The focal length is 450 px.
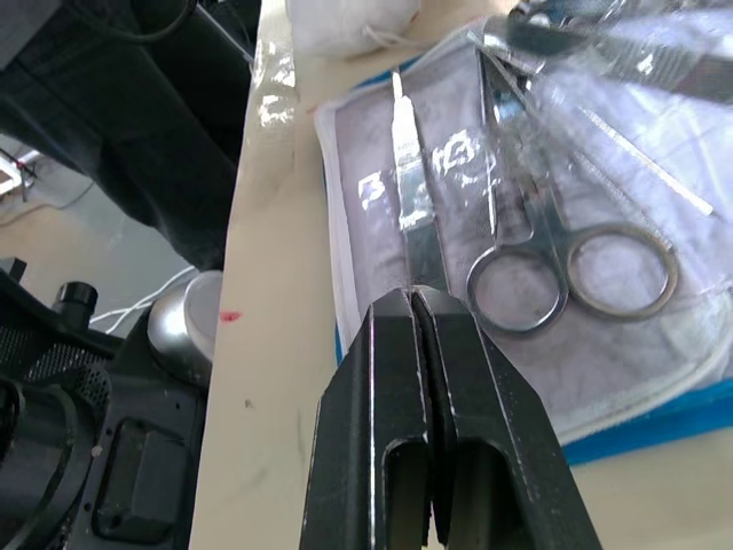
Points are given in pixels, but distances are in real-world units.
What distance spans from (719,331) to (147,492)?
0.848ft

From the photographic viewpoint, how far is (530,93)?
13.9 centimetres

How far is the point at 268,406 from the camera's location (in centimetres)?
12.7

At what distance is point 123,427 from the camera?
0.800 ft

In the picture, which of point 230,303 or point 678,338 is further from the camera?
point 230,303

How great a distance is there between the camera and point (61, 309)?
441 mm

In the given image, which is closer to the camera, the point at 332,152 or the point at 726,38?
the point at 726,38

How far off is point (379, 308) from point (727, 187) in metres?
0.084

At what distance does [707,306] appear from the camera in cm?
9.0

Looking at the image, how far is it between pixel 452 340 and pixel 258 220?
123 millimetres

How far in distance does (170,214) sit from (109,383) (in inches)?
21.68

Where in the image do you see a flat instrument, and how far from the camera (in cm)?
(411, 211), 13.3 cm

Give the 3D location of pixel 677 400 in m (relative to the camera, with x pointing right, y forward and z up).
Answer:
(0.060, 0.084, -0.025)

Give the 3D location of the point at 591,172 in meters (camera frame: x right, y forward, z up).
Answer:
(0.058, 0.114, 0.025)

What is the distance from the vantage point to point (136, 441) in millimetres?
244

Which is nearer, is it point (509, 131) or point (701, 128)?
point (701, 128)

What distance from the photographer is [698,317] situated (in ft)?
0.294

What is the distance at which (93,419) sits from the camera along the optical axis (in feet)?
0.790
